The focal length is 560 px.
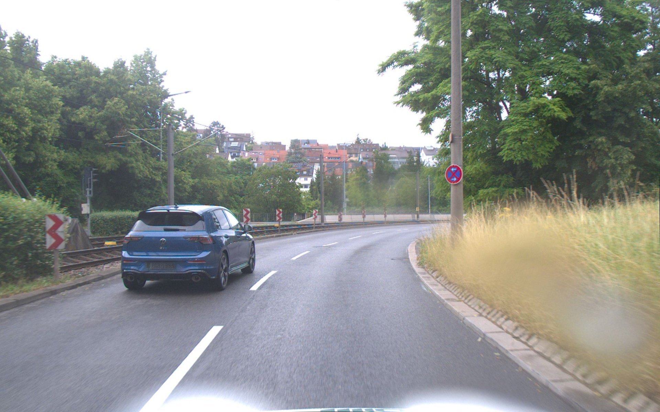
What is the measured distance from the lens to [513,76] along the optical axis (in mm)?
22777

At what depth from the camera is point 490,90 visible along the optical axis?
24634 mm

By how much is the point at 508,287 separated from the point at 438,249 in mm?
5466

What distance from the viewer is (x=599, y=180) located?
22436 millimetres

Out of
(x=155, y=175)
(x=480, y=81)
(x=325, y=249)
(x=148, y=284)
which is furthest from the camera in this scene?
(x=155, y=175)

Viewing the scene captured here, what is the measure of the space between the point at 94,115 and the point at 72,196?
6.49m

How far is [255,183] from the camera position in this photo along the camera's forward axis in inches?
2630

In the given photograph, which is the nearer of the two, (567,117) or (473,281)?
(473,281)

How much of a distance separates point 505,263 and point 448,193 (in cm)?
1856

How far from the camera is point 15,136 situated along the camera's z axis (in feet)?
109

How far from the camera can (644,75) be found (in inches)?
974

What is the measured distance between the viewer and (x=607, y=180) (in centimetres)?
2255

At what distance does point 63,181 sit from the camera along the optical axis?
4175 centimetres

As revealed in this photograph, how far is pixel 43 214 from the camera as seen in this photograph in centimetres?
957

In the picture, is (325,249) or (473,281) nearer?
(473,281)

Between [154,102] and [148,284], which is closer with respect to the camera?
[148,284]

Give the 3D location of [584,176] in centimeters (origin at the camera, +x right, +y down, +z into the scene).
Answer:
(1076, -108, 2400)

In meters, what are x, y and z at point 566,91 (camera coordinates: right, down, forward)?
(9.16, -4.21, 21.99)

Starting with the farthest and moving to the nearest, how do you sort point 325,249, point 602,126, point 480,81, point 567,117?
point 480,81 → point 602,126 → point 567,117 → point 325,249

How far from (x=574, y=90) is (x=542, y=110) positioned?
1.47m

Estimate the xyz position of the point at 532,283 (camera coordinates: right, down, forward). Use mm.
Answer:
(2373, 931, 6675)

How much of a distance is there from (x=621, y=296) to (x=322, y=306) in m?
4.60

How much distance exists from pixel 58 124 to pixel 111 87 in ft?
25.7
